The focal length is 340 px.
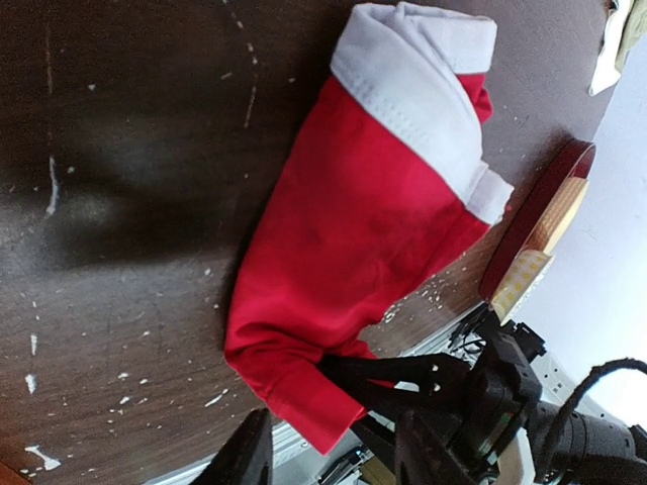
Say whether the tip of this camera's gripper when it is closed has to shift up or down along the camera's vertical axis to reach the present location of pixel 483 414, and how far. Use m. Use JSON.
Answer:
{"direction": "down", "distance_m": 0.018}

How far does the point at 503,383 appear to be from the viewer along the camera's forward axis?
13.0cm

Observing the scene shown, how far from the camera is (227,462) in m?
0.065

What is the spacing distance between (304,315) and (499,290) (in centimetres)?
34.5

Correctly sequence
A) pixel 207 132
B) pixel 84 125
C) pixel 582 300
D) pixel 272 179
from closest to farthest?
pixel 84 125 → pixel 207 132 → pixel 272 179 → pixel 582 300

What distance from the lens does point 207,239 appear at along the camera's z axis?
0.108 m

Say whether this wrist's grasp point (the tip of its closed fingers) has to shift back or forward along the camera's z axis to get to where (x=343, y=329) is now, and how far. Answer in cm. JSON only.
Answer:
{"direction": "forward", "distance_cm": 5.8}

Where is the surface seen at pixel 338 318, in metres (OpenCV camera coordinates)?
(0.002, 0.027, 0.137)

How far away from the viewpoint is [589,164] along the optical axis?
0.420 metres

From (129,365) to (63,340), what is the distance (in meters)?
0.033

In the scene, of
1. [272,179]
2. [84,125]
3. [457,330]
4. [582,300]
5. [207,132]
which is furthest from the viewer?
[582,300]

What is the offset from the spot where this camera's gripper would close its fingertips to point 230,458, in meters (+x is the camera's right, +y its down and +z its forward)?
(-0.025, -0.005, -0.027)

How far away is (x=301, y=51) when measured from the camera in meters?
0.087

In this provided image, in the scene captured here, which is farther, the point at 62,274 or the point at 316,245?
the point at 316,245

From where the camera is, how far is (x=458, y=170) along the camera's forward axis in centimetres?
10.1

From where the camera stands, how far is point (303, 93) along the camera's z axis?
0.317ft

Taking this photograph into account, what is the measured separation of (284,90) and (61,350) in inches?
4.50

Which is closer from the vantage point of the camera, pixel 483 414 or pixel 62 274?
pixel 62 274

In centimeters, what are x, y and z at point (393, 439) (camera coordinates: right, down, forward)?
(3.0, 9.2, 14.9)

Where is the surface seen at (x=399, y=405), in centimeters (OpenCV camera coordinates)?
(3.0, 7.0, 14.2)

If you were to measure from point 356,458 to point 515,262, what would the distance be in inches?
24.52

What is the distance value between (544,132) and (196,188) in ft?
1.007

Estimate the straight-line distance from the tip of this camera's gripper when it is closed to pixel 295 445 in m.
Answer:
0.282

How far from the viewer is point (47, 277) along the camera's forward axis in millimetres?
74

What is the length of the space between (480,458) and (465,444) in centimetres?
1.3

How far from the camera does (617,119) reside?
448mm

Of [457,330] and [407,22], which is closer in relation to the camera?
[407,22]
